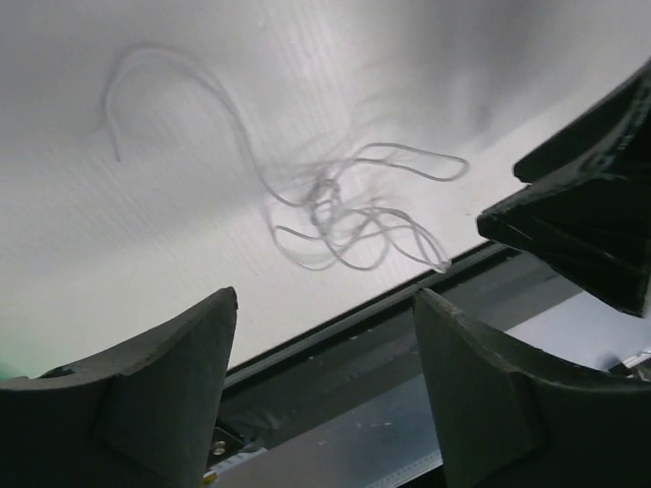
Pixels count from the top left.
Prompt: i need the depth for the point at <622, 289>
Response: 0.155m.

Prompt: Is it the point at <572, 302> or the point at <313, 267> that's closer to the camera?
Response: The point at <313, 267>.

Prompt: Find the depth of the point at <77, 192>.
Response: 0.175m.

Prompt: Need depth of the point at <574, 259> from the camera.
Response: 0.171m.

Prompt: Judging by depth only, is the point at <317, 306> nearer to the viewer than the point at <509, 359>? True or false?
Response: False.

